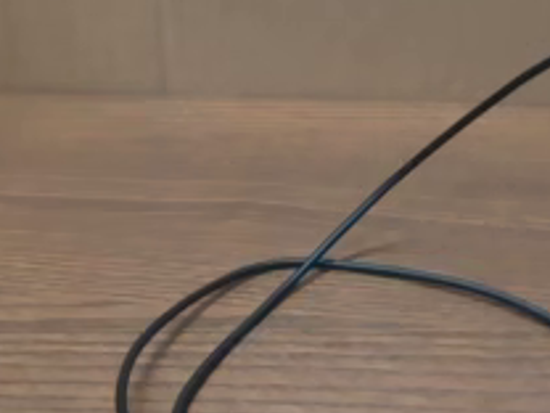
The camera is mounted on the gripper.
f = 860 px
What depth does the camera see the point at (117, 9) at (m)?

Around 0.63 meters.

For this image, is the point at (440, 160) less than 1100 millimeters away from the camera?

Yes.

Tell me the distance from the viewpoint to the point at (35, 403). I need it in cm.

I'd say 37 centimeters.

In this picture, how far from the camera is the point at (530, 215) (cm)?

Approximately 49 centimeters.

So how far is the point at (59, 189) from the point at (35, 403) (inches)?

About 7 inches, straight-line.

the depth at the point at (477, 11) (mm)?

Close to 597 millimeters.

